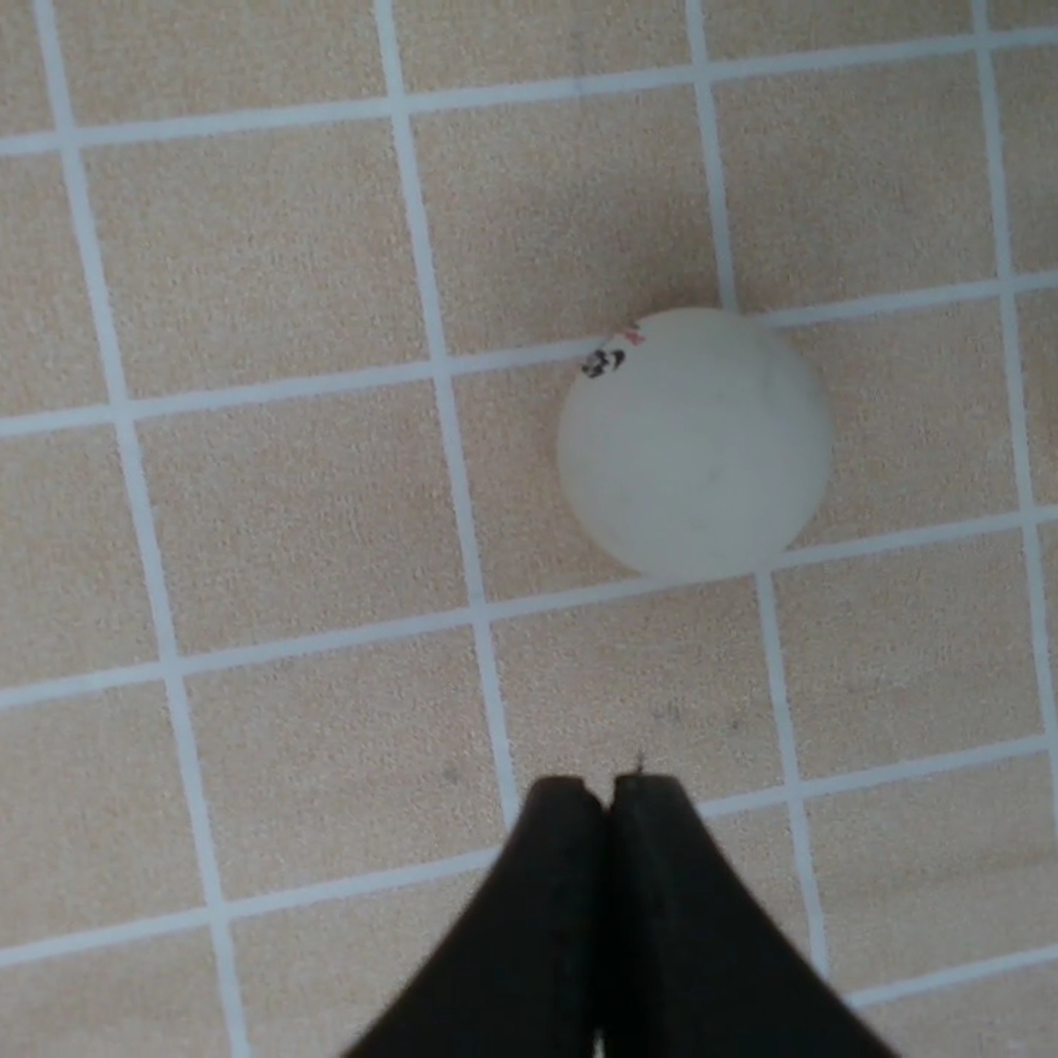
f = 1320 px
Input: What gripper opening do I need for the smooth round white ball at (694, 413), in cm?
Output: 3.8 cm
